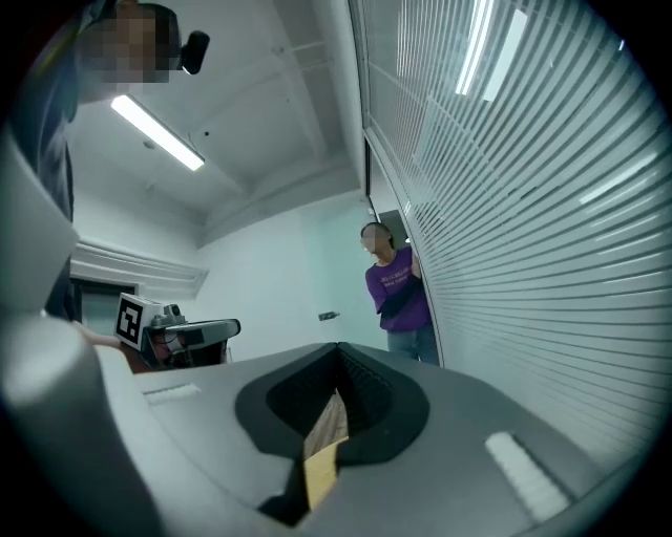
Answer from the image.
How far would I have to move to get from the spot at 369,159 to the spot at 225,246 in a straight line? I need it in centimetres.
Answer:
The real-world distance between the spot at 369,159 and the spot at 225,246 is approximately 240.6 centimetres.
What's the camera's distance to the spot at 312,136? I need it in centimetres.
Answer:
The estimated depth of the spot at 312,136 from the camera is 184.5 centimetres.
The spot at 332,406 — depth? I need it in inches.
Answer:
The camera sees the spot at 332,406 at a depth of 55.4 inches.
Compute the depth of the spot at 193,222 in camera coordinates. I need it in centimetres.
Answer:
The distance from the camera to the spot at 193,222 is 231.5 centimetres.
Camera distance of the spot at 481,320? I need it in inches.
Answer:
Measured from the camera, the spot at 481,320 is 16.3 inches away.
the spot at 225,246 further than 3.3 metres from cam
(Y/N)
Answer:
N.
